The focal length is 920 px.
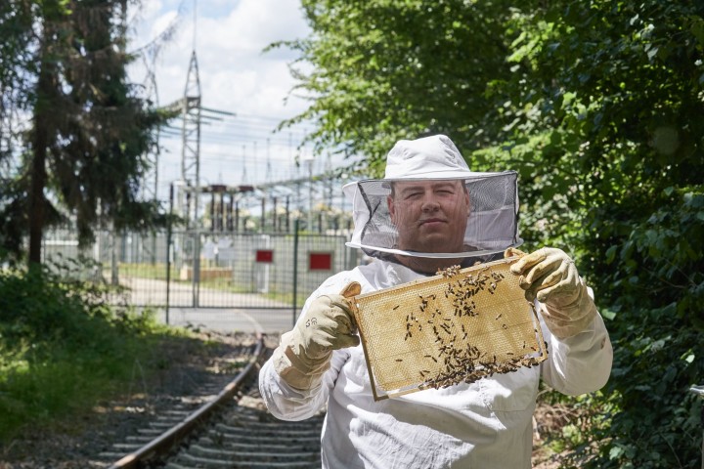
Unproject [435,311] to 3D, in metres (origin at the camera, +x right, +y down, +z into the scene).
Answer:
(0.28, 0.25, 3.03)

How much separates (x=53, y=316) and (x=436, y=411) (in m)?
12.4

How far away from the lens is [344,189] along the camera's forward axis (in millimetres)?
3676

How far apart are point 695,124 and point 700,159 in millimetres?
180

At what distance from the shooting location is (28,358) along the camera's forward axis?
40.0 feet

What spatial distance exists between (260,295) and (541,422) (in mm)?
23306

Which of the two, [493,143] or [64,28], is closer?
[493,143]

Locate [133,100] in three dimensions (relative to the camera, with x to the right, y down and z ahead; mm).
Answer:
(-4220, -2596, 17688)

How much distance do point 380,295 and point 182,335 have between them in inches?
664

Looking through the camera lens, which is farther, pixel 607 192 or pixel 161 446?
pixel 161 446

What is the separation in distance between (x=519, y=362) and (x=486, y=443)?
0.28 m

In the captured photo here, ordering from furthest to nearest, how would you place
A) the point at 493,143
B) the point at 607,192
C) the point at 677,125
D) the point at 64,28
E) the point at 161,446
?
1. the point at 64,28
2. the point at 493,143
3. the point at 161,446
4. the point at 607,192
5. the point at 677,125

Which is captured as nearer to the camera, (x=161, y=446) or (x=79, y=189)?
(x=161, y=446)

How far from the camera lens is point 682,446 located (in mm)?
5105

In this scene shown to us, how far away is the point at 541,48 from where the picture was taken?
638 centimetres

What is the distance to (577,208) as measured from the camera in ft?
22.0

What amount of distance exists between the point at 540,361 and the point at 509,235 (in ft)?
1.71

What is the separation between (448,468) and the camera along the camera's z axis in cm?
299

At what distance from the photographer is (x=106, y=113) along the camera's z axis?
55.9 ft

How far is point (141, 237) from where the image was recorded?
20750 mm

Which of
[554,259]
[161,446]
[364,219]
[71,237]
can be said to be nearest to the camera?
[554,259]

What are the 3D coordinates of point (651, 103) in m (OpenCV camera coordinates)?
(1.64, -0.72, 5.02)

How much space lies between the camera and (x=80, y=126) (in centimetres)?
1691
